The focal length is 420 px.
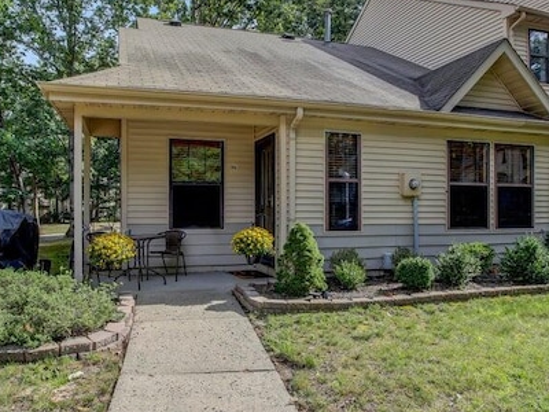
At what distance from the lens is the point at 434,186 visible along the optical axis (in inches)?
318

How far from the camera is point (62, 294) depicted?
441cm

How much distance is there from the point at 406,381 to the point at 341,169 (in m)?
4.34

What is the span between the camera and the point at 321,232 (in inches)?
284

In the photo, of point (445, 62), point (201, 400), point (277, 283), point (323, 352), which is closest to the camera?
point (201, 400)

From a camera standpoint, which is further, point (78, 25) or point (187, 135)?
point (78, 25)

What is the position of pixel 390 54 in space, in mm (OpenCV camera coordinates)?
(3659, -4881, 13871)

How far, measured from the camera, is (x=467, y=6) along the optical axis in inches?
451

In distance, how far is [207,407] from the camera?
3096 millimetres

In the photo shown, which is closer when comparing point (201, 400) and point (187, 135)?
point (201, 400)

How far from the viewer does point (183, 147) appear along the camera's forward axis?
25.7 ft

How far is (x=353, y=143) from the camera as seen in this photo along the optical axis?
295 inches

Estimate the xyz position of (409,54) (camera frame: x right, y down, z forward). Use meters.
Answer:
(4.04, -4.62, 13.19)

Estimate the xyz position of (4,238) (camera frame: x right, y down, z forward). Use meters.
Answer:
(-3.97, 0.47, 5.80)

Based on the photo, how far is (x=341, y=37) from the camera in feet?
85.2

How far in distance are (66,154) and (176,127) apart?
30.9 ft

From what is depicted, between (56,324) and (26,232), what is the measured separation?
2.97 metres

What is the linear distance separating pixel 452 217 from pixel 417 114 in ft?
7.01

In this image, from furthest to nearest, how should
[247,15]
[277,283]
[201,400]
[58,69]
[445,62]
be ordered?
[247,15]
[58,69]
[445,62]
[277,283]
[201,400]

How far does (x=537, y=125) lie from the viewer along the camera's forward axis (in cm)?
834

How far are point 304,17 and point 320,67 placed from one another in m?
16.2

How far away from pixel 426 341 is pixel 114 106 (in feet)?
16.1

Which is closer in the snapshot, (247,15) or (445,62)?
(445,62)
